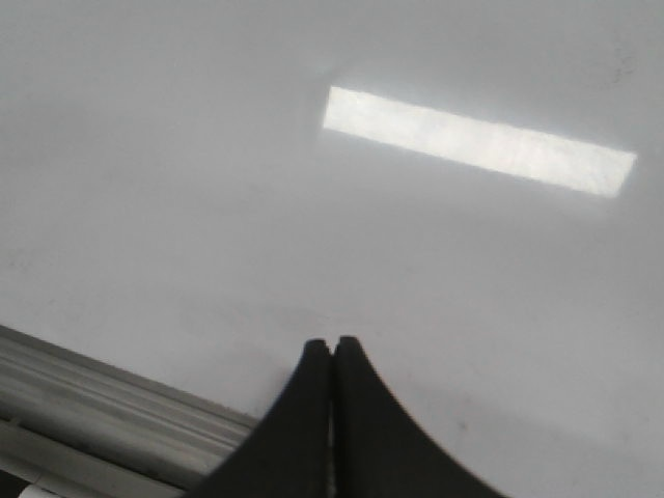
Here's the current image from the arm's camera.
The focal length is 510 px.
Q: Is the board near <209, 156> right of the gripper or left of it?
A: Left
Q: Compute the distance along the gripper's forward axis from the finger tips to the board near <209, 156>.
A: 0.068 meters
Q: Determine, in the wrist camera frame, whether the TCP must shift up or down to point straight at the board near <209, 156>.
A: Up
